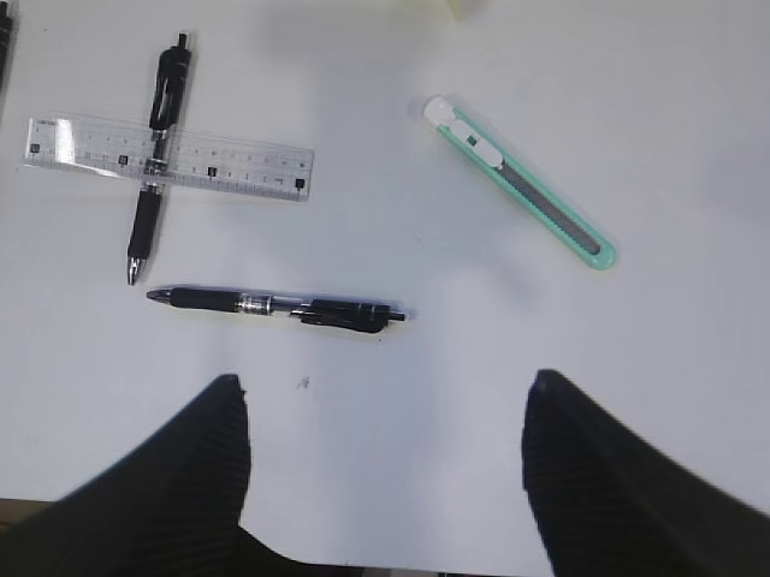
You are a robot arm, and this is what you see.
Find: distance between gripper tips and the mint-green utility knife. Use m. Roughly is fine. Digits only. 0.22
Camera view: the black pen left or right of the gripper? left
Still short of the black pen after the jaws advance 0.3 m straight ahead? Yes or no? No.
